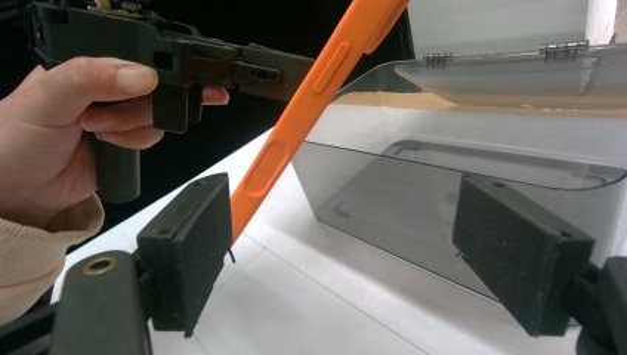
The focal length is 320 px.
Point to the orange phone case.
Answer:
(311, 111)

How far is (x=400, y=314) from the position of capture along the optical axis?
0.213 metres

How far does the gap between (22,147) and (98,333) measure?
12.8 cm

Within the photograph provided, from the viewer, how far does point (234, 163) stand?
0.505 metres

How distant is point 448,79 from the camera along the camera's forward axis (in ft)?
1.091

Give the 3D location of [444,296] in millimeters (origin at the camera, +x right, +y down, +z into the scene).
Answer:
(87, 80, 213)

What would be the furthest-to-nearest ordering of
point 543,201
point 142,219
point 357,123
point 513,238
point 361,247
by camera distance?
point 142,219, point 357,123, point 361,247, point 543,201, point 513,238

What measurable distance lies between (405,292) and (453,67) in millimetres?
218

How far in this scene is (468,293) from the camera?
0.210m

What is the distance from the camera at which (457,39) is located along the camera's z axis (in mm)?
1546

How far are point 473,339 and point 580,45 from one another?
0.731 ft

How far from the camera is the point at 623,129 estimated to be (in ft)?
0.959

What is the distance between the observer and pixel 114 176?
16.7 centimetres

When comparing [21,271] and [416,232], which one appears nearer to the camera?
[21,271]

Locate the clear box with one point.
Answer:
(411,201)

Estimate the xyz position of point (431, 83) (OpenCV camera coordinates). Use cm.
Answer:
(12.9, -10.2, 35.0)

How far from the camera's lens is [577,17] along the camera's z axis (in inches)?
47.43

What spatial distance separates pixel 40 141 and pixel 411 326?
0.219 m
